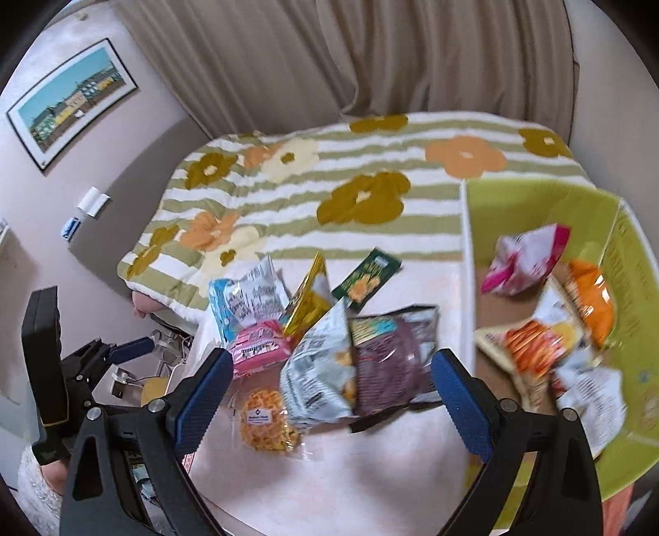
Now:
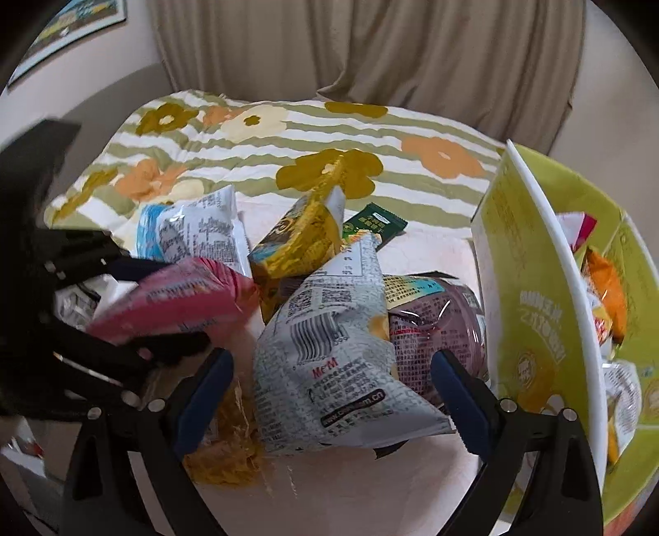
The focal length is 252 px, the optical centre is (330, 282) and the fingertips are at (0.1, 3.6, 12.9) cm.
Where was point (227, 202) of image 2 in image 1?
[267, 270]
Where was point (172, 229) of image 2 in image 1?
[236, 299]
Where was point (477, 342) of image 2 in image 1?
[417, 364]
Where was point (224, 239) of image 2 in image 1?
[271, 298]
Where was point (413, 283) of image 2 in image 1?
[375, 326]
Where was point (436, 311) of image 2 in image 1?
[385, 345]
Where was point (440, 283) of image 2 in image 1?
[395, 323]
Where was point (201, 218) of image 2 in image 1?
[253, 288]
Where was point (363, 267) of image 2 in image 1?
[334, 324]
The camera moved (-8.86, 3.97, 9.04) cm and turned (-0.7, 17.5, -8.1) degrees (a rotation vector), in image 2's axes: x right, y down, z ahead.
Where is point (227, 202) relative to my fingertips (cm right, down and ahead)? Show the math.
Match in image 1: (267, 270)
Lens distortion: too large to triangulate
Depth ≈ 22.6 cm
Right of the camera ≈ -10.2 cm
Down from the camera ≈ -7.9 cm
From the fingertips = (right, down, depth) - fingertips = (-10.2, -7.9, 22.6) - (0.1, 3.6, 12.9) = (-10.3, -11.5, 9.7) cm
Would the fingertips close on that exact spot? no
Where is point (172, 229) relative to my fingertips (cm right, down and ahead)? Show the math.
Match in image 1: (236, 299)
Lens distortion: too large to triangulate
Depth ≈ 18.6 cm
Right of the camera ≈ -13.8 cm
Down from the camera ≈ -4.6 cm
From the fingertips = (right, down, depth) - fingertips = (-13.8, -4.6, 18.6) - (0.1, 3.6, 12.9) = (-13.9, -8.2, 5.7) cm
Would the fingertips close on that exact spot? no
